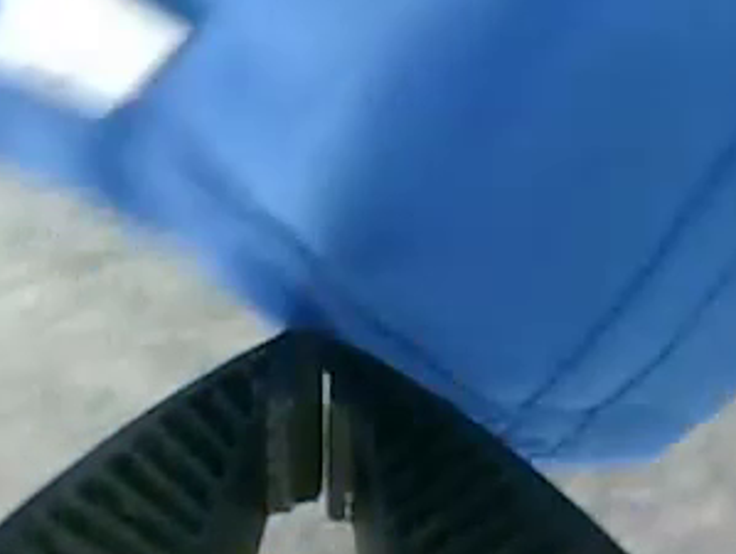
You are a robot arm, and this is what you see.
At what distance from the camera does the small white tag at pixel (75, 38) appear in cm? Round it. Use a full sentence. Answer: From the lens, the small white tag at pixel (75, 38) is about 12 cm away.
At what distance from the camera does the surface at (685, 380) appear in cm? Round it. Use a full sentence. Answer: From the lens, the surface at (685, 380) is about 13 cm away.
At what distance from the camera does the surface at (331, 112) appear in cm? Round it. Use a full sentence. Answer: From the lens, the surface at (331, 112) is about 12 cm away.
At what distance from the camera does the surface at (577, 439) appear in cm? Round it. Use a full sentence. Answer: From the lens, the surface at (577, 439) is about 14 cm away.
